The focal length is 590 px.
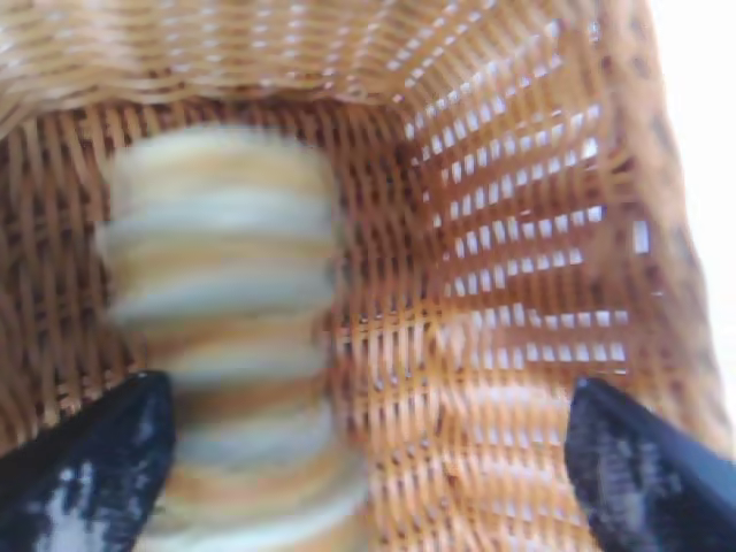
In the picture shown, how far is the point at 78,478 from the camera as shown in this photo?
0.085 meters

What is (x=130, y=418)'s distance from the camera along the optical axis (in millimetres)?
100

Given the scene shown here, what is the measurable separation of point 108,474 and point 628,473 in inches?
3.31

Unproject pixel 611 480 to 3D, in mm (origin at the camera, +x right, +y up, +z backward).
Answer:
(42, -38, -104)

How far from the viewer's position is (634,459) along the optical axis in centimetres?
9.6

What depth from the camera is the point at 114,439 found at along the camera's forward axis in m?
0.095

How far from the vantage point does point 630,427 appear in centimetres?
9.8

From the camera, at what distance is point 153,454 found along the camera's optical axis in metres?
0.111

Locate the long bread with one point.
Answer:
(224, 346)

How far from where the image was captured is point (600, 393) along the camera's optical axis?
11.0 cm

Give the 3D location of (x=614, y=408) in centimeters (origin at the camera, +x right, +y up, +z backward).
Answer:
(4.2, -2.5, -10.4)

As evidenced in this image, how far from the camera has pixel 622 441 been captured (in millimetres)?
100
